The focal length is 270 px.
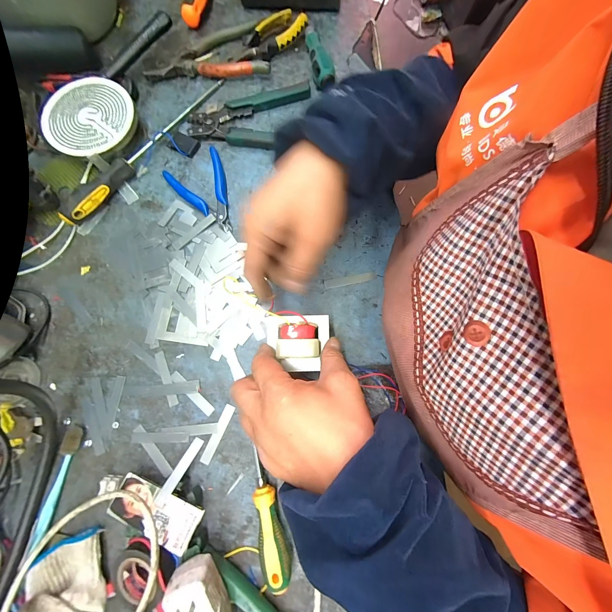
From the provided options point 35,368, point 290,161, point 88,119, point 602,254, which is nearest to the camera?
point 602,254

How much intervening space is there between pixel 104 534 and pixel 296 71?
658 mm

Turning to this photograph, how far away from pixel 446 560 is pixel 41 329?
47.2 centimetres

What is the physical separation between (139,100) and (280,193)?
1.283 feet

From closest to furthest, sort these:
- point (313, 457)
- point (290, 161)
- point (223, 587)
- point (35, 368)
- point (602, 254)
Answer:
point (602, 254) < point (313, 457) < point (290, 161) < point (223, 587) < point (35, 368)

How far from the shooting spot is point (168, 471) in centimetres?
30.3

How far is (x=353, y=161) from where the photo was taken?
0.210 m

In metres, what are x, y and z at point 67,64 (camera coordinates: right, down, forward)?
(-0.359, -0.363, 0.411)

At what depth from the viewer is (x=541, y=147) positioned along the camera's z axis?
0.166 m

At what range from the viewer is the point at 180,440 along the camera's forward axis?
1.019 feet

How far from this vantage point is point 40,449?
0.309 metres

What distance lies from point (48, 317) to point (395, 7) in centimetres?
229.1

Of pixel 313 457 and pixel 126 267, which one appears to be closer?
pixel 313 457

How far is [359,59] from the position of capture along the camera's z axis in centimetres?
42.6

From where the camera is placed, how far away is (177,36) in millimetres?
447

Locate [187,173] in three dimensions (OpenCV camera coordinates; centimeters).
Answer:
(-16.9, -18.8, 38.8)

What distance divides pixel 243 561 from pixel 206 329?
25.1 centimetres

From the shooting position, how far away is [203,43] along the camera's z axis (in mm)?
435

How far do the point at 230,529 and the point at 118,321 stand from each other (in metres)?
0.274

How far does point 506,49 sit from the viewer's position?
18.0 cm

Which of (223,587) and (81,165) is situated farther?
(81,165)

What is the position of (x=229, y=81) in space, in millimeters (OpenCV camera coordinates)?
(-118, -345, 419)

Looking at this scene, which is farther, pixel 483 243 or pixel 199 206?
pixel 199 206
